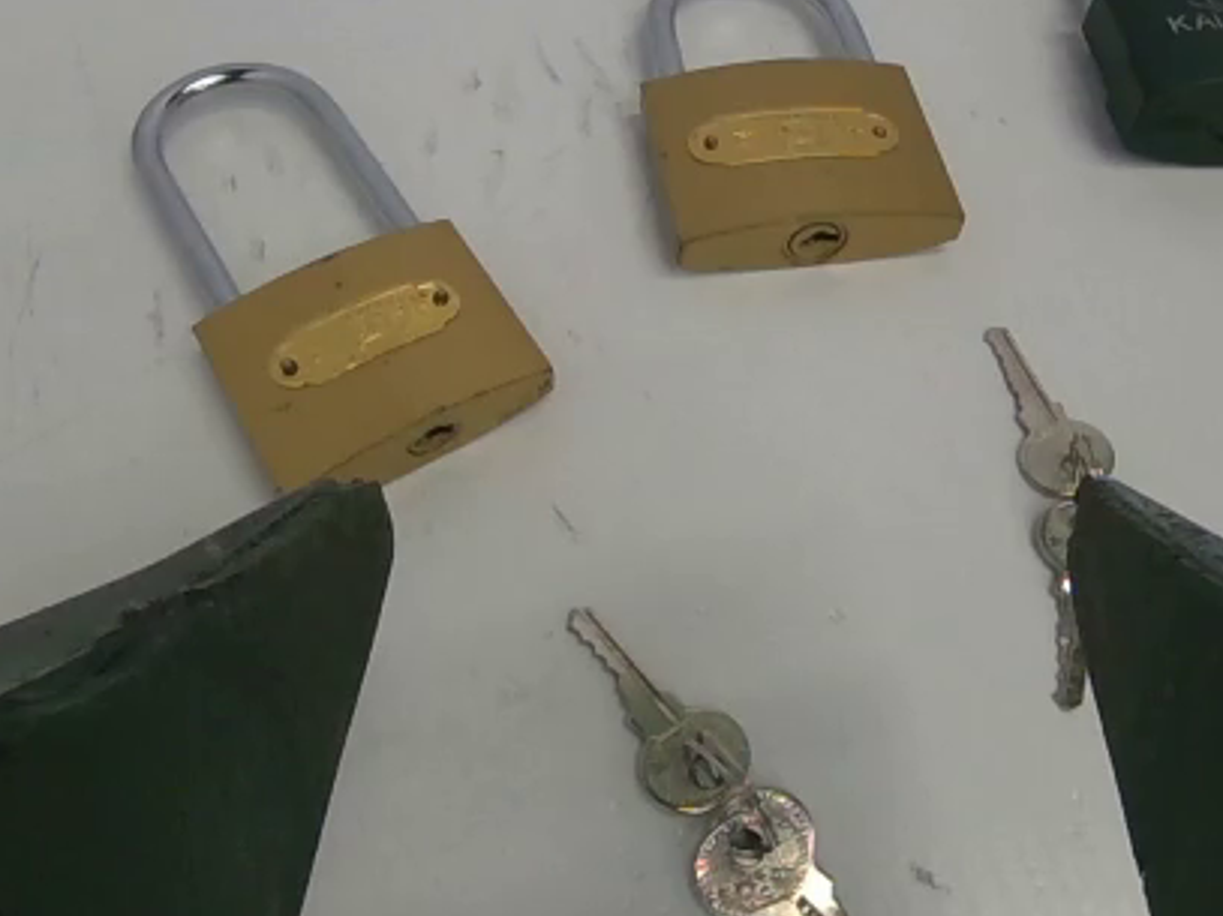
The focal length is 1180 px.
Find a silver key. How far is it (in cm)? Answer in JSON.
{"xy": [1062, 451], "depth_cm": 25.0}
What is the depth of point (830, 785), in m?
0.207
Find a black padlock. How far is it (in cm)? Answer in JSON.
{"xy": [1209, 61], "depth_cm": 28.7}
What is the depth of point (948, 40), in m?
0.322
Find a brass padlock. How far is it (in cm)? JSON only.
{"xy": [374, 355], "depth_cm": 22.7}
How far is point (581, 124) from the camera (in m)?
0.289
